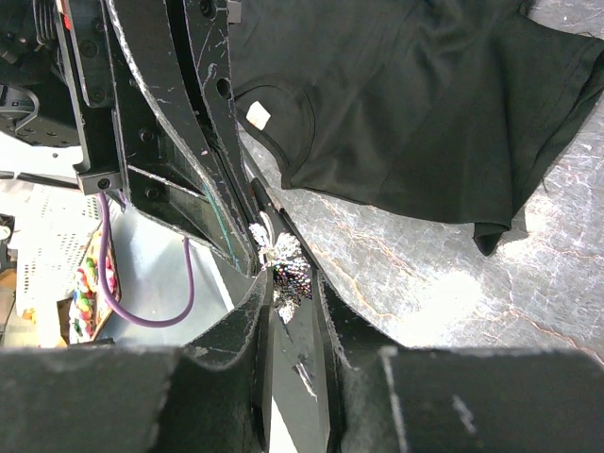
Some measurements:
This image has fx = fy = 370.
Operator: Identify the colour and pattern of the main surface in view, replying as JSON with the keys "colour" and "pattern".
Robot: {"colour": "grey", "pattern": "stone-like with veins"}
Operator: Let me know the depth of the white tag seen at (257,114). In cm, please. Just the number.
Robot: 45.2
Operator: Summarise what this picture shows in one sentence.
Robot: Black gripper fingers are near a small bundle of white and dark strands, with a black garment spread out on a grey stone-patterned surface and parts of black machinery at the upper left.
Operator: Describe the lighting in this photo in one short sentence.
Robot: The lighting is bright, with a glare on the grey surface and a washed-out area at the left.
Operator: need distance pixel (316,15) to the point seen at (277,251)
In cm, please. Just the number.
Robot: 35.9
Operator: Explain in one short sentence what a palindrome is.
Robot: A palindrome is a word or phrase that reads the same forwards and backwards, such as "level".
